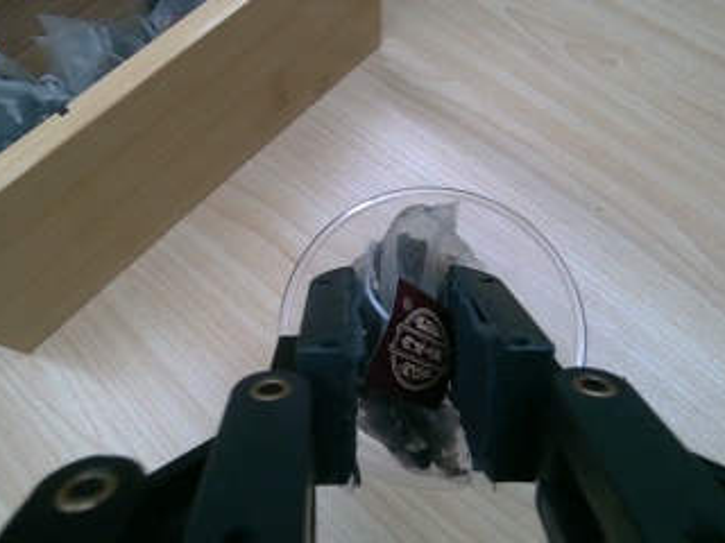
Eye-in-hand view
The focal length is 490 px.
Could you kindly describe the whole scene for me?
A black gripper holds a translucent tea bag with a dark red tag over a round, clear glass container. They are above a pale wood-grain surface, and a wooden box with more bags inside sits at the upper left.
Camera-to-spot at 721,59 range? Give it in metres. Tell me briefly.
The spot at 721,59 sits about 0.255 m away.
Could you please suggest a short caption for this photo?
Tea bag held above a clear glass
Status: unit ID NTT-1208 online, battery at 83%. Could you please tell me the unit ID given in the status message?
NTT-1208
Is the camera more than 0.05 m away from the pyramid tea bag at 413,243? Yes or no?
Yes
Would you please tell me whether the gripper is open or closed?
The gripper is closed around an item.
